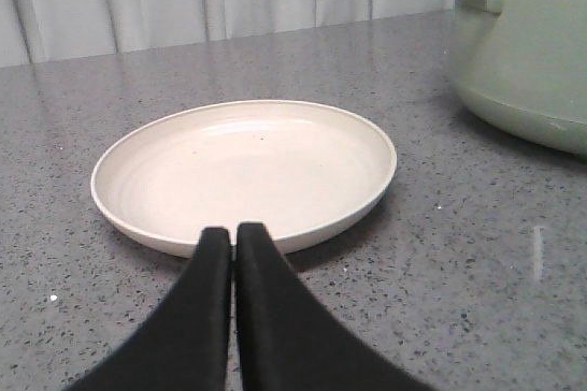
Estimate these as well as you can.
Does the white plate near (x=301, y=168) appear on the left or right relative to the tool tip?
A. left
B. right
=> B
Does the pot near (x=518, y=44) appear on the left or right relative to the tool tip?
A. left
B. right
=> B
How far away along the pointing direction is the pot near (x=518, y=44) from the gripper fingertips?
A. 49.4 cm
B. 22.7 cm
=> B
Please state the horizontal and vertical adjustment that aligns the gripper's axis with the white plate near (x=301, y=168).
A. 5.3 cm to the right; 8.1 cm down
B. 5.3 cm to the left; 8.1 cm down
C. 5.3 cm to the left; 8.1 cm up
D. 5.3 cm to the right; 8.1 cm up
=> A
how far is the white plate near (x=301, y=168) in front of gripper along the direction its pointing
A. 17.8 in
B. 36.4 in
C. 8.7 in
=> C
